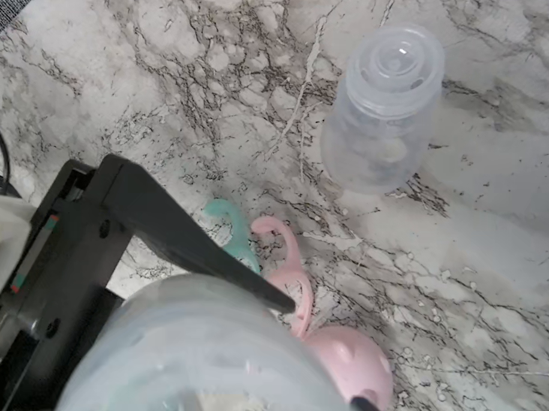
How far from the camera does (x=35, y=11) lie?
49.3cm

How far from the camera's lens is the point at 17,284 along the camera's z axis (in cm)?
12.9

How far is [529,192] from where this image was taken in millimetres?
378

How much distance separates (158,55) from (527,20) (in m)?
0.349

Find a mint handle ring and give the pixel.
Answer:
[237,234]

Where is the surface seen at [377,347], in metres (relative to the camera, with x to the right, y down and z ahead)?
(0.069, 0.096, 0.324)

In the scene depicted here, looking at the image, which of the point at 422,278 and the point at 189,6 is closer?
the point at 422,278

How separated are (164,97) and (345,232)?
23.2 cm

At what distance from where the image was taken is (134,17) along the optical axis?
470 mm

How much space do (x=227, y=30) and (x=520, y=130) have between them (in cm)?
28.3

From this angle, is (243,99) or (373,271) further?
(243,99)

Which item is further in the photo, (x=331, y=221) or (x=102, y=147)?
(x=102, y=147)

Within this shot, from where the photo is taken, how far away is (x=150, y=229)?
15.1cm

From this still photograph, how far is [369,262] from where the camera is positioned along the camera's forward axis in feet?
1.216

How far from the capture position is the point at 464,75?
1.341 feet

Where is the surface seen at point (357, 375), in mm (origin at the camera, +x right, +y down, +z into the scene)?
(52, 108, 301)

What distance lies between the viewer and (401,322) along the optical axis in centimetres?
35.7

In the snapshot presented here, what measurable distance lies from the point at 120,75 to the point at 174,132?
107 millimetres
